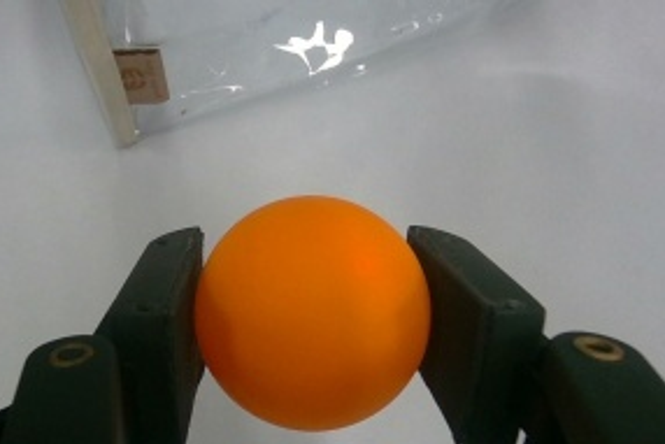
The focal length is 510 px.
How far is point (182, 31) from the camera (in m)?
0.250
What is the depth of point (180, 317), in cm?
8.3
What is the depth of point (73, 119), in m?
0.247
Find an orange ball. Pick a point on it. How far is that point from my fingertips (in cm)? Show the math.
Where the fingertips would meet: at (308, 308), depth ≈ 11.2 cm
Orange ball: at (312, 298), depth ≈ 8.4 cm
Ahead = object depth - fingertip depth = 8.4 - 11.2 = -2.8 cm
Right of the fingertips ≈ -0.2 cm
Down from the fingertips ≈ -0.3 cm
Straight-line distance = sqrt(ahead^2 + right^2 + down^2) = sqrt((-2.8)^2 + (-0.2)^2 + (-0.3)^2) = 2.8 cm
